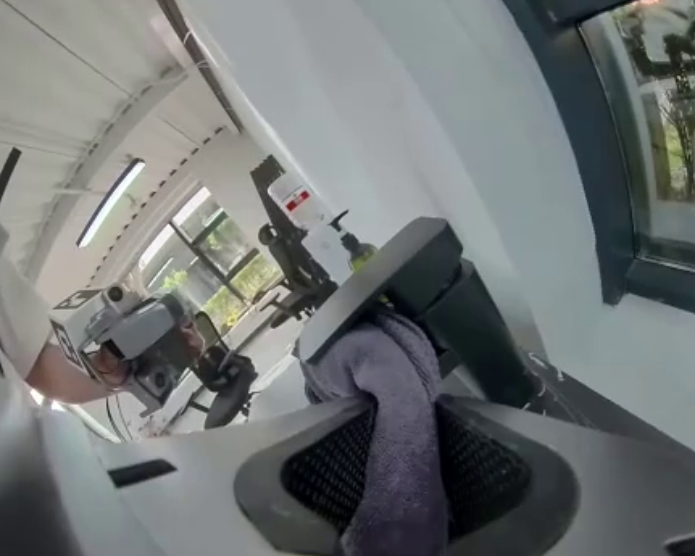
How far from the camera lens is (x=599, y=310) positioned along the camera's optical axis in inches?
14.80

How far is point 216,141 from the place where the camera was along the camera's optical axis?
11.140ft

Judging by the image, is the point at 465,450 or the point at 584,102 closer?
the point at 465,450

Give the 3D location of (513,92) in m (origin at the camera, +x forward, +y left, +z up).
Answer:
(0.223, -0.202, 0.249)

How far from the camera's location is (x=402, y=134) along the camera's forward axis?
11.91 inches

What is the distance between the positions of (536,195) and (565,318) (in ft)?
0.903

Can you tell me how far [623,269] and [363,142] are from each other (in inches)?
25.44

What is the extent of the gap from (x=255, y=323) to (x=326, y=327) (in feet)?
15.024

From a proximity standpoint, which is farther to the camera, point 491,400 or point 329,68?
point 329,68

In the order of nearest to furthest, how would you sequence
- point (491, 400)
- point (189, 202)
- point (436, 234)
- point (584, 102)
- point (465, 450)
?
point (465, 450) < point (436, 234) < point (491, 400) < point (584, 102) < point (189, 202)

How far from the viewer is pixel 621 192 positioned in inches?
10.67

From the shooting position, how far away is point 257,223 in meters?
3.826

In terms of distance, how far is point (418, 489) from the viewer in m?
0.084

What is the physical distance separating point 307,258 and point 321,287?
12.97 inches

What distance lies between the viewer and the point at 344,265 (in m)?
1.957

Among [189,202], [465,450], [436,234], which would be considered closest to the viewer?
[465,450]

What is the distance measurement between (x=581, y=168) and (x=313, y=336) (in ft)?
1.506

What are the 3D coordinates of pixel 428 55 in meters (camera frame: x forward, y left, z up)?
(0.205, -0.075, 0.251)

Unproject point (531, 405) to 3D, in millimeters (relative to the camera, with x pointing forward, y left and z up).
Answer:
(150, -147, -109)

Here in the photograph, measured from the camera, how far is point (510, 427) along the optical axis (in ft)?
0.196

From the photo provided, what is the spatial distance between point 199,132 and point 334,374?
13.477 ft

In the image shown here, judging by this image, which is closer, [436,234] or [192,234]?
[436,234]

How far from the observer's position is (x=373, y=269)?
0.131m
